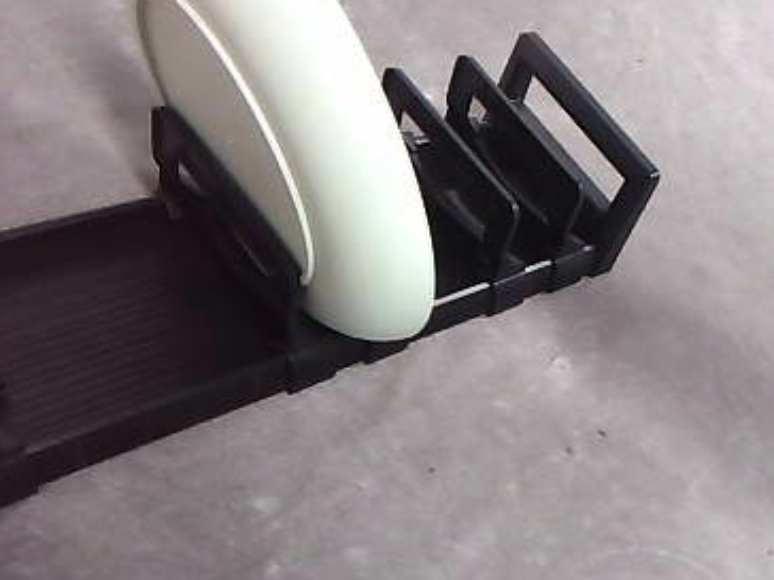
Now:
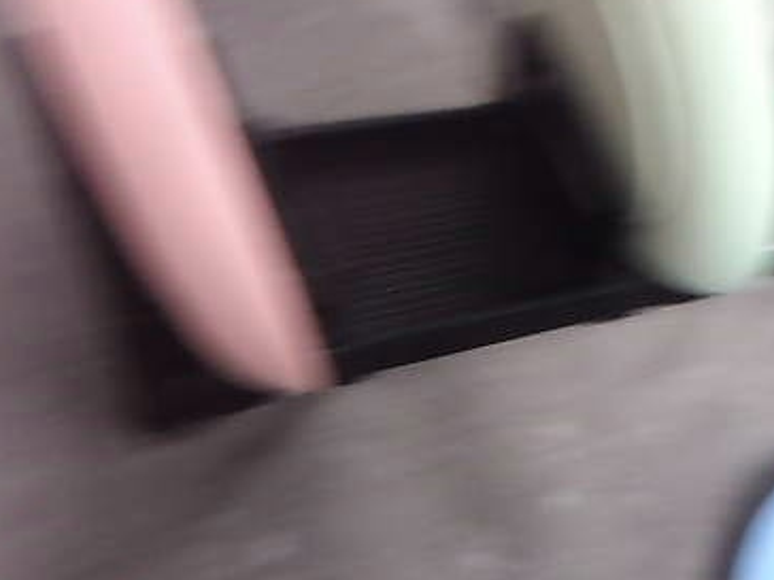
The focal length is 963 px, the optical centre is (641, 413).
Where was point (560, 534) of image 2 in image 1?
out of view
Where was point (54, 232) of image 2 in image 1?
out of view
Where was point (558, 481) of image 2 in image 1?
[269, 552]
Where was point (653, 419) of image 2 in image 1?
[362, 474]
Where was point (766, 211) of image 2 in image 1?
[411, 256]
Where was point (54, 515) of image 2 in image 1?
out of view
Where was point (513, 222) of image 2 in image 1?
[183, 308]
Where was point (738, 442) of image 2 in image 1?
[452, 481]
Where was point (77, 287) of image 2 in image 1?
out of view
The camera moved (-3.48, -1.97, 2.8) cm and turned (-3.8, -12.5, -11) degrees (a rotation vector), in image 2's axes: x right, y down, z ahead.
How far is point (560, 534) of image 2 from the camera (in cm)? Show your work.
Match in image 1: out of view, so can't triangulate
Depth: about 39.4 cm
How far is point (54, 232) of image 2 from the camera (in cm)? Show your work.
Match in image 1: out of view, so can't triangulate
Depth: about 38.0 cm
